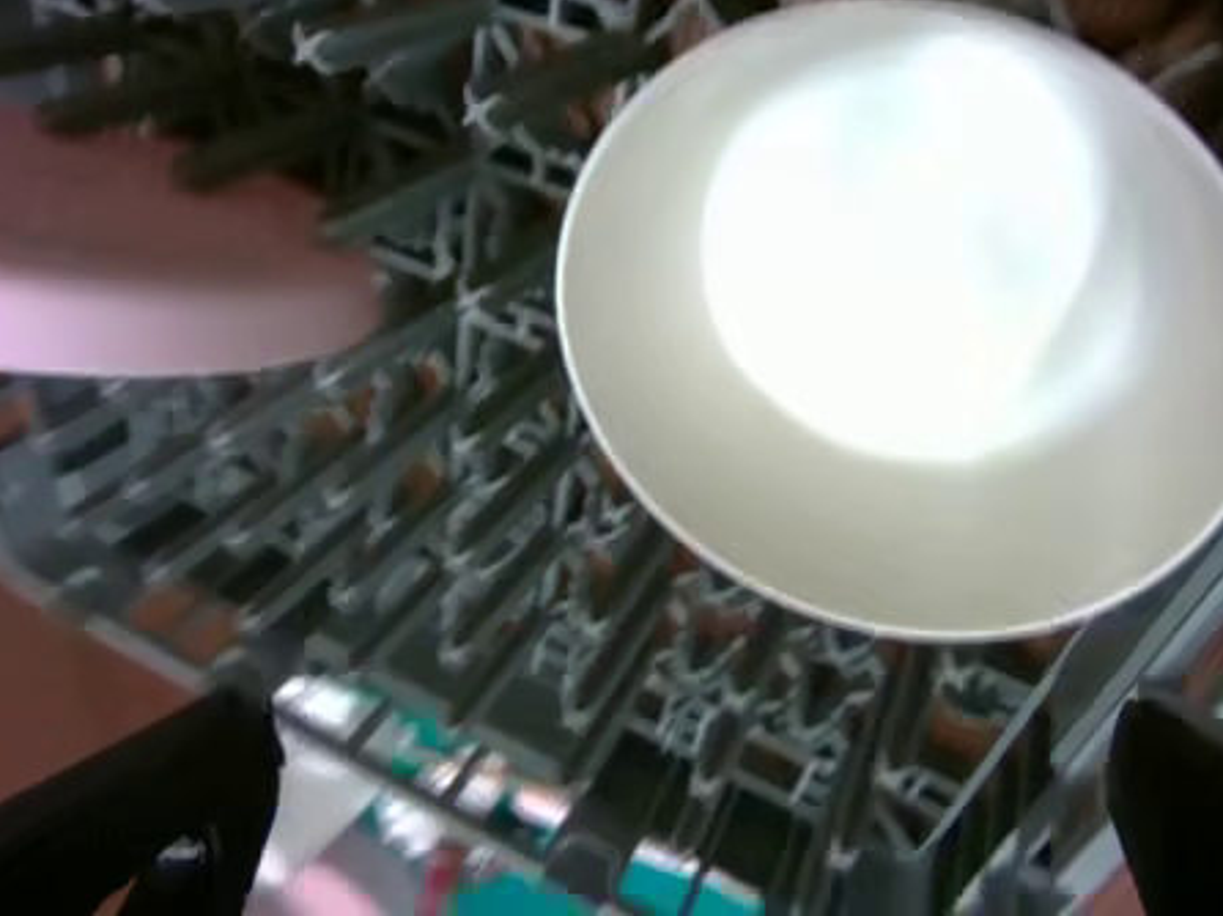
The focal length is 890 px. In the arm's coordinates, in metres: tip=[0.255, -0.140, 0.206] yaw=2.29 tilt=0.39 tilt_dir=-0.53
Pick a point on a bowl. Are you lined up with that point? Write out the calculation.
Bowl: at (922, 314)
Where the gripper would land: (900, 309)
Error right in the image ≈ 0.005 m
Error up in the image ≈ 0.000 m
Image right, in the arm's axes = (cos(yaw), sin(yaw)) = (cos(2.29), sin(2.29)) = (-0.659, 0.752)
Image up, in the arm's axes = (-sin(yaw), cos(yaw)) = (-0.752, -0.659)
Move = error right × image right + error up × image up = 0.005 × (-0.659, 0.752) + 0.000 × (-0.752, -0.659) = (-0.003, 0.004) m
New position = tip + move = (0.255, -0.140) + (-0.003, 0.004) = (0.252, -0.136) m
Length of the move = √((-0.003)² + 0.004²) = 0.005 m
Lined up (within 0.02 m)? 0.005 < 0.02, so yes
